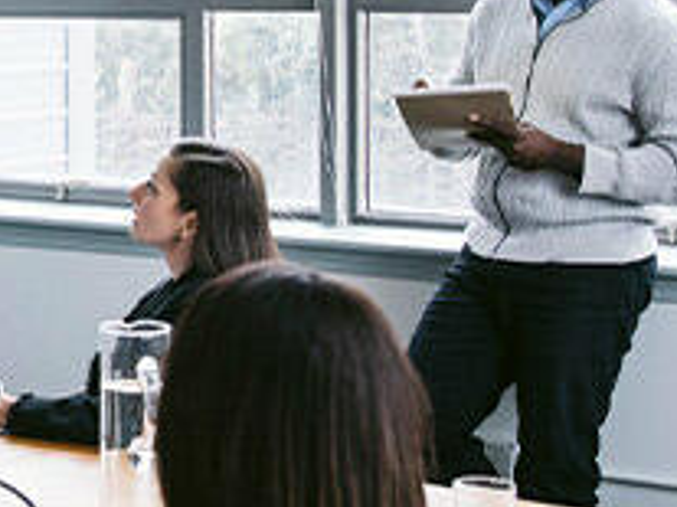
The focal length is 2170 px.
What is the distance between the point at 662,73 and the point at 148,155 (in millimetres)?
1571

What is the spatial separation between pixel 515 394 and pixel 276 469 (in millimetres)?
2861

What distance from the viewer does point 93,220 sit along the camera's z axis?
16.5 ft

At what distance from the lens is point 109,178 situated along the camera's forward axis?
17.5ft

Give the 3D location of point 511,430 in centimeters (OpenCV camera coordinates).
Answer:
(35, 36, 459)

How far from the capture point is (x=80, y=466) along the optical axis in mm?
3041

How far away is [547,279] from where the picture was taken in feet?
13.6

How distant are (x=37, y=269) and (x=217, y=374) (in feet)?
11.7

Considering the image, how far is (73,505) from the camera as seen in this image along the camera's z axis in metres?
2.80

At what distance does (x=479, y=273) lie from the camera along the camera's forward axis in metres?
4.25

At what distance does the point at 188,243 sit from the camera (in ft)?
10.6

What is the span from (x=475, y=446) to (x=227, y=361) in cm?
282

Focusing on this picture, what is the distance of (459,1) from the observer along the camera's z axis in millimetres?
4782

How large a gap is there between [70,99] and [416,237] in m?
1.09

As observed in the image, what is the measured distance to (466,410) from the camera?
4226mm

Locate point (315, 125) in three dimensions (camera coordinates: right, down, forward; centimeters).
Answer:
(-5, -29, 499)

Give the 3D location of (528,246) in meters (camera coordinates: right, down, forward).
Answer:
(0.35, -0.01, 4.16)

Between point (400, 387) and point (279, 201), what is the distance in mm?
3431
